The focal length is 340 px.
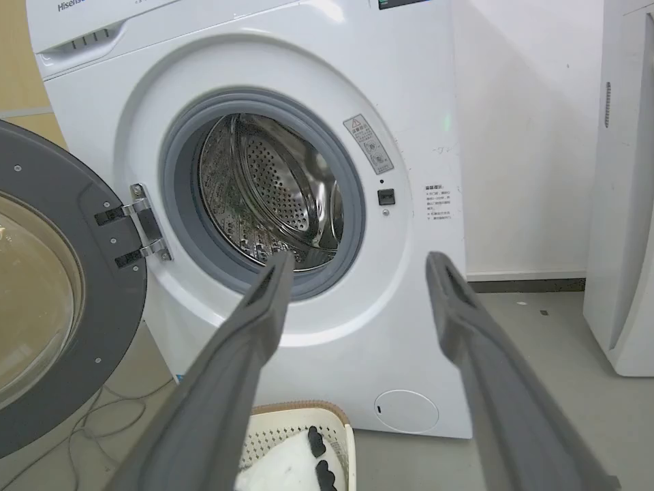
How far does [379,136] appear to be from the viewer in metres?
0.42

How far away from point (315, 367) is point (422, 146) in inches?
16.48

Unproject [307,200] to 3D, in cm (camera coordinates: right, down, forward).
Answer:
(-4.9, -12.1, 89.7)

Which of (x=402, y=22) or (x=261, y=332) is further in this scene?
(x=402, y=22)

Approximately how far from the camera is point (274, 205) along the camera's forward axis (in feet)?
3.10

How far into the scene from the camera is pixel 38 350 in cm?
48.6

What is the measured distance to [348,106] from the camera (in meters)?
0.41

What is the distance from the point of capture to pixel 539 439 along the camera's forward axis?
0.190 feet

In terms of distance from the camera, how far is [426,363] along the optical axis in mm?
527

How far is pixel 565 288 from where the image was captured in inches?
35.37

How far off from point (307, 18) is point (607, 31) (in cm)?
52.3

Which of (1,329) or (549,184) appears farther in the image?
(549,184)

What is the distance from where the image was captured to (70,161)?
494mm

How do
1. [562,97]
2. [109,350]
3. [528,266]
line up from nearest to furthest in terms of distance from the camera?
[109,350]
[562,97]
[528,266]

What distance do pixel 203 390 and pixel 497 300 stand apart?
40.83 inches

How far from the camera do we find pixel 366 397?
60.0 cm

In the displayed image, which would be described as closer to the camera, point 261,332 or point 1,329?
point 261,332

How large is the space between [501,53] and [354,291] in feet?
2.17

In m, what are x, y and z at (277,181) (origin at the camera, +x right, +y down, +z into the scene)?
(-0.130, -0.172, 0.911)

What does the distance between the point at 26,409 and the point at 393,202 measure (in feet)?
1.95

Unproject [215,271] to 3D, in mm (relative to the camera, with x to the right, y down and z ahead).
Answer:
(-194, 46, 605)

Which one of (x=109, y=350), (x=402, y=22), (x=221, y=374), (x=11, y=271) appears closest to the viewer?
(x=221, y=374)

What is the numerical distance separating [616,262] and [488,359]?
2.357 ft
